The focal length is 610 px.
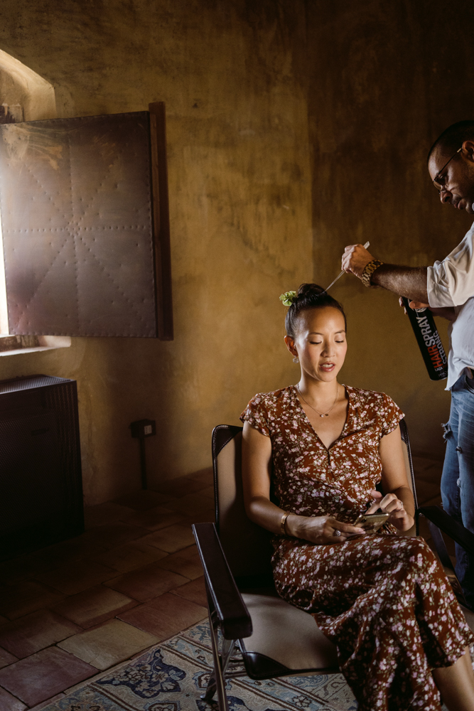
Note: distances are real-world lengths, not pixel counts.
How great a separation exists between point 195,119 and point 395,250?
185cm

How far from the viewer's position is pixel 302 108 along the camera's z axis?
17.1 ft

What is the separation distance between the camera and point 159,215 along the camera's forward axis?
3.48 m

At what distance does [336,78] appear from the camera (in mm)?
5043

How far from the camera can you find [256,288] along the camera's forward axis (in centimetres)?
500

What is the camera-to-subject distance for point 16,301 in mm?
3799

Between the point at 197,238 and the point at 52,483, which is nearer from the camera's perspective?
the point at 52,483

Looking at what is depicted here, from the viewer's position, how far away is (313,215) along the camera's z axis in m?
5.37

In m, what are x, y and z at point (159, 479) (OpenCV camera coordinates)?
(-0.56, 0.89, 4.42)

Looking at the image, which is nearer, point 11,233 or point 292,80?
point 11,233

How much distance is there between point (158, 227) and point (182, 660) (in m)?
2.21

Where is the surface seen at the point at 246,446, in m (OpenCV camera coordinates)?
(0.03, 0.31, 2.12)

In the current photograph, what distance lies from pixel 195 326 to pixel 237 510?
261 centimetres

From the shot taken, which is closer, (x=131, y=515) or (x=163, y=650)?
(x=163, y=650)

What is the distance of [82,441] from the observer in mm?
3910

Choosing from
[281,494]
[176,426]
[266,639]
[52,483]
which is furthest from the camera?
[176,426]

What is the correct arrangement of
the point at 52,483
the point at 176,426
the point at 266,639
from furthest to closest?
1. the point at 176,426
2. the point at 52,483
3. the point at 266,639

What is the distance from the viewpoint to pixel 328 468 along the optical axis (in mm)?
2064

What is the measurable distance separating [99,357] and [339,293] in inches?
89.2

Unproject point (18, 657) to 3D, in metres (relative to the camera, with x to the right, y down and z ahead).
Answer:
(-0.87, 1.20, 2.43)

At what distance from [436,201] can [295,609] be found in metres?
3.65

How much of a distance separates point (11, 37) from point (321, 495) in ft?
10.1

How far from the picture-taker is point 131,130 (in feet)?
11.3
